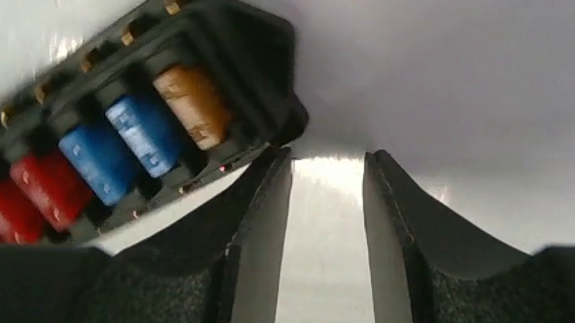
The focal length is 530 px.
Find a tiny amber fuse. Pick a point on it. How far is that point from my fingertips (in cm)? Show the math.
Where the fingertips would meet: at (316, 160), depth ≈ 14.9 cm
Tiny amber fuse: at (188, 90), depth ≈ 12.6 cm
Forward = object depth - fingertip depth = 12.6 - 14.9 = -2.3 cm
Right of the fingertips ≈ -3.0 cm
Down from the fingertips ≈ -2.0 cm
Total distance = √(forward² + right² + down²) = √((-2.3)² + (-3.0)² + (-2.0)²) = 4.3 cm
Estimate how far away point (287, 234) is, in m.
0.170
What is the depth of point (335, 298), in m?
0.177
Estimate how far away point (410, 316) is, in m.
0.069
